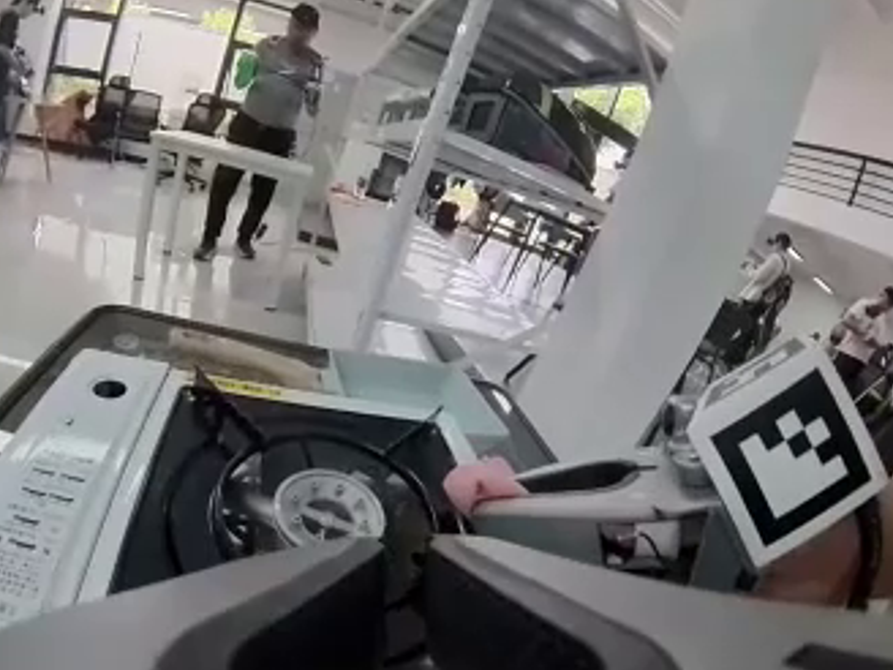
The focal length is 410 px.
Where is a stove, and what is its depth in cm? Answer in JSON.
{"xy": [74, 505], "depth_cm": 16.6}
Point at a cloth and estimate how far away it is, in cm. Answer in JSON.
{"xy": [483, 486], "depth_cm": 22.4}
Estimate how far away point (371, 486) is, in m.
0.266
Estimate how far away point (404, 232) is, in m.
0.825
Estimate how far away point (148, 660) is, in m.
0.045
